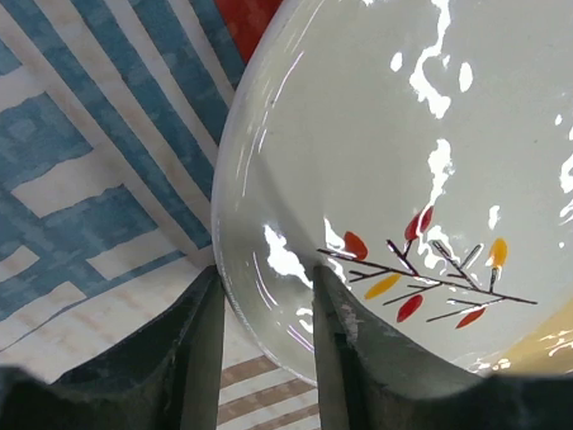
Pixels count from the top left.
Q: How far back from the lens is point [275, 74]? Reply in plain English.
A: Somewhere near 0.109 m.
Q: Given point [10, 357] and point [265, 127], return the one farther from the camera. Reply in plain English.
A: Point [10, 357].
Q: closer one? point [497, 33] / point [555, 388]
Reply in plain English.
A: Point [555, 388], I think.
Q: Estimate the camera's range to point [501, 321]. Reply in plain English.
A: 0.191 m or so.
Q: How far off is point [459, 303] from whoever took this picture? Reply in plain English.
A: It's roughly 0.178 m from the lens.
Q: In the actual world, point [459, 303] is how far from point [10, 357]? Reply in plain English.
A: 0.151 m or so.
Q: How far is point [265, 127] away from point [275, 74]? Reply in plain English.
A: That's roughly 0.013 m.
